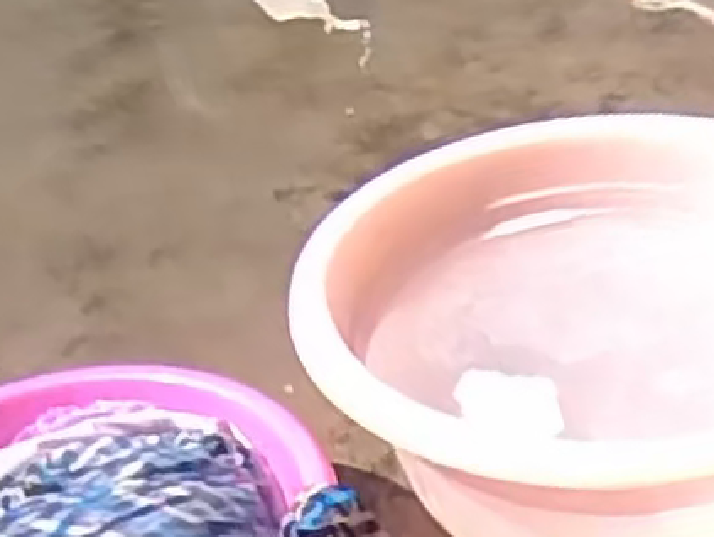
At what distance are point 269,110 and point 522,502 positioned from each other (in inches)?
32.25

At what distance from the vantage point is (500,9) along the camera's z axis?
1548mm

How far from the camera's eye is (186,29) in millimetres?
1547

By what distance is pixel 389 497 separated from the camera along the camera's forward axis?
33.74 inches

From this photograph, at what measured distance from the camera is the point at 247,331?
1031 mm

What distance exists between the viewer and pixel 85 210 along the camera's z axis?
4.159 ft

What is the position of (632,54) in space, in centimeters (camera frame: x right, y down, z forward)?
(31.0, -24.1, 137.0)

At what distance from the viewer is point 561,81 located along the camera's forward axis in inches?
53.82

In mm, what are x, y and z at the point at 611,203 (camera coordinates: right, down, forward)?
(192, -49, 915)

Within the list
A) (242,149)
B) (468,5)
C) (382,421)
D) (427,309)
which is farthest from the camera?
(468,5)

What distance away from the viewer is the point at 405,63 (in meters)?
1.464

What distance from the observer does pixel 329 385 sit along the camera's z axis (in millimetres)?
690

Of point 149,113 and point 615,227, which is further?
point 149,113

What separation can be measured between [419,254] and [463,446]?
27.8cm

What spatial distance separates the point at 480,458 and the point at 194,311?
0.462 metres

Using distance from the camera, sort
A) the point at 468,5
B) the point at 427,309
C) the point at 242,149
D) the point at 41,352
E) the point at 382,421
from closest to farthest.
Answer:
the point at 382,421 → the point at 427,309 → the point at 41,352 → the point at 242,149 → the point at 468,5

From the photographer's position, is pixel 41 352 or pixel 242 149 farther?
pixel 242 149

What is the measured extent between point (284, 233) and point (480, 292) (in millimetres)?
361

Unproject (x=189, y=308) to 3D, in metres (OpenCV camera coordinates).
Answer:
(-0.143, 0.034, 1.053)

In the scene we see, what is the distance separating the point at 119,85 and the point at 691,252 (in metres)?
0.883

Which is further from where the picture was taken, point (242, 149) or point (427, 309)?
point (242, 149)

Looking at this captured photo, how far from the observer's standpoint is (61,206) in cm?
129.0

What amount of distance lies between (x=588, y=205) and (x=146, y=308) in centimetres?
40.0
